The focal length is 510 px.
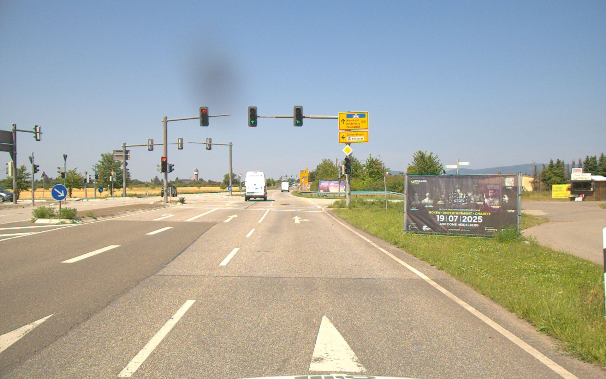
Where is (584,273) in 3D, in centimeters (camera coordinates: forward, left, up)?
(883, -480, -145)

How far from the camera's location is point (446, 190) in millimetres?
15873

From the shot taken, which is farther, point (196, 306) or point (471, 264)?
point (471, 264)

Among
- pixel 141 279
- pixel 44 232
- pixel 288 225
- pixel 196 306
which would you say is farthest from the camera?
pixel 288 225

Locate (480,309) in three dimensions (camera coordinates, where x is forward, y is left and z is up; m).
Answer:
(6.51, -2.20, -1.50)

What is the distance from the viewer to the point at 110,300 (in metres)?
6.88

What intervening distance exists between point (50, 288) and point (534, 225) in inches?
832

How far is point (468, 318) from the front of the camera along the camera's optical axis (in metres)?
6.12

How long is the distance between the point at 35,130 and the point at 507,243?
154 feet

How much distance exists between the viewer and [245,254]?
38.5ft

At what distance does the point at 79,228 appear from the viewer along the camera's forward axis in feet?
57.2

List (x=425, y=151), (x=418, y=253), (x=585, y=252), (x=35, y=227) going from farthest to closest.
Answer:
(x=425, y=151), (x=35, y=227), (x=585, y=252), (x=418, y=253)

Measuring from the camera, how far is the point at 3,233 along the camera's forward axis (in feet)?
50.5

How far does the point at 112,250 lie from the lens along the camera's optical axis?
12070 millimetres

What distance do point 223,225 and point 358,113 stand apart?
18.2m

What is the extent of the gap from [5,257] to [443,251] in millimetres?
9435

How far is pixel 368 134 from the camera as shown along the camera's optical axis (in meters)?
35.6

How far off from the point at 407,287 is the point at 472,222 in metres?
8.28

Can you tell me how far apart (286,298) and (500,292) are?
9.97 feet

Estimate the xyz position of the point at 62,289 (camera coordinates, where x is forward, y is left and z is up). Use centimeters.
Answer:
(751, 361, -145)

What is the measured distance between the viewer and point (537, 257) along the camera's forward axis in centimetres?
1083

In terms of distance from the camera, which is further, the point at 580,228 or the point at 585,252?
the point at 580,228
